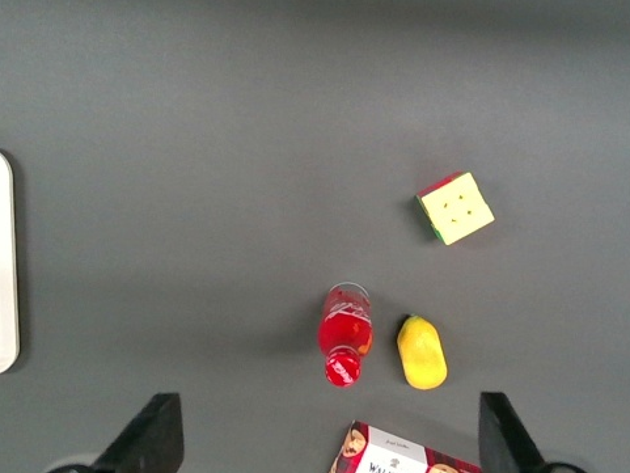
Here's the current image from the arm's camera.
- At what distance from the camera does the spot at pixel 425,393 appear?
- Around 59.6 cm.
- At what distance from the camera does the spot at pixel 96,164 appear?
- Around 58.3 cm.
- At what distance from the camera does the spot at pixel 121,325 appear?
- Around 60.9 cm.
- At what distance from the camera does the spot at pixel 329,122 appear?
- Around 55.8 cm.
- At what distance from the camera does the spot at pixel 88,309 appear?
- Around 60.9 cm.
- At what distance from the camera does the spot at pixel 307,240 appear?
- Around 57.9 cm.
